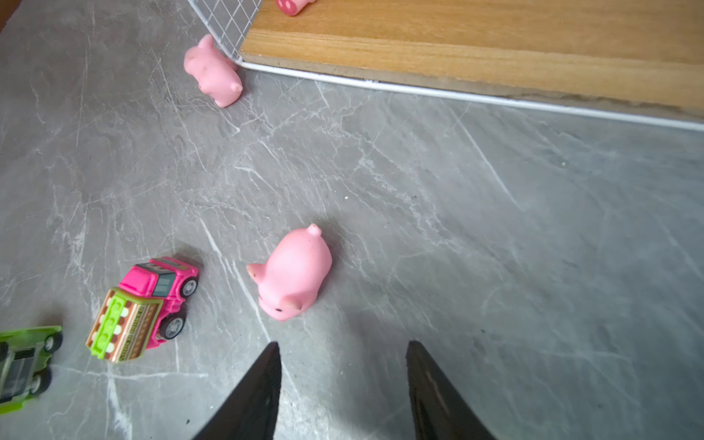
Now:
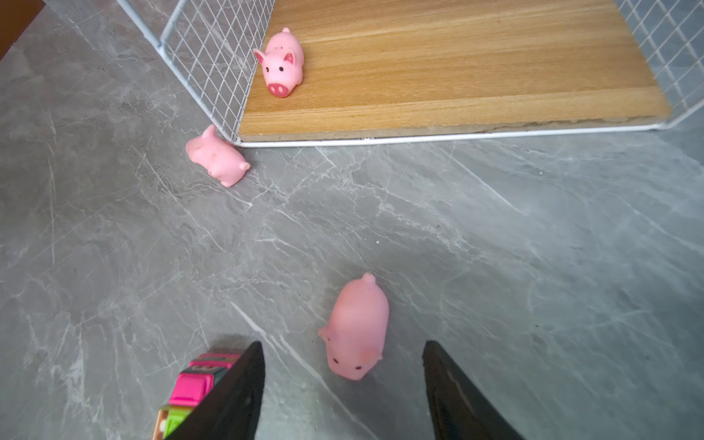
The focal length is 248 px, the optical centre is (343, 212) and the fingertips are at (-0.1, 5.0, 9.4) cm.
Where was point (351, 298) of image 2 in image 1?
[290, 244]
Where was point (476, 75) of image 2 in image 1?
[525, 18]
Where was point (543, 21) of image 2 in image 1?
out of view
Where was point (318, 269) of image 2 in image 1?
[281, 209]
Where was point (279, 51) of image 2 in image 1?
out of view
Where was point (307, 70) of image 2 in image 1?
out of view
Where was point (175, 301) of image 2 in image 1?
[157, 205]
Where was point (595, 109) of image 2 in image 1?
[675, 91]
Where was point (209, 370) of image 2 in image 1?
[158, 271]
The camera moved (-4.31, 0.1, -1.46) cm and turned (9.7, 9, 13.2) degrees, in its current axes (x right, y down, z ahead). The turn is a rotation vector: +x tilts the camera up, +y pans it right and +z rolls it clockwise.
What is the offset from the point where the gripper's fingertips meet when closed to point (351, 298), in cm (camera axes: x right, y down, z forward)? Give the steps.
Same point in image 1: (290, 244)
Lens distortion: small
Corrected for the turn = (290, 244) rotated by (-9.7, -9, -13.2) degrees = (259, 308)
Disparity in x = 259 - 351 = -92 px
Pixels from centre = 259 - 343 = -84 px
Depth = (focal length · move right - pixels from centre · move ahead) / disparity = (248 · (-4.31) - (-84) · (-1.46)) / (-92) = (-1068.88 - 122.64) / (-92) = -1191.52 / (-92) = 13.0 cm
Right of the camera ≈ 0.4 cm
Down from the camera ≈ 4.2 cm
From the fingertips = (right, down, depth) - fingertips = (0.4, 4.2, 13.0) - (-0.1, 5.0, 9.4) = (0.5, -0.8, 3.6) cm
Between the fingers? no
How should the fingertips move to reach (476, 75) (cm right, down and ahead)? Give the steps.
Same point in image 1: (525, 18)
Lens distortion: small
Corrected for the turn = (525, 18) rotated by (-9.7, -9, -13.2) degrees = (421, 65)
Disparity in x = 421 - 476 = -55 px
Pixels from centre = 421 - 343 = 78 px
Depth = (focal length · move right - pixels from centre · move ahead) / disparity = (248 · (-4.31) - 78 · (-1.46)) / (-55) = (-1068.88 - (-113.88)) / (-55) = -955 / (-55) = 17.4 cm
Right of the camera ≈ 9.4 cm
Down from the camera ≈ -9.1 cm
From the fingertips = (right, down, depth) - fingertips = (9.4, -9.1, 17.4) - (-0.1, 5.0, 9.4) = (9.5, -14.1, 8.0) cm
Between the fingers? no
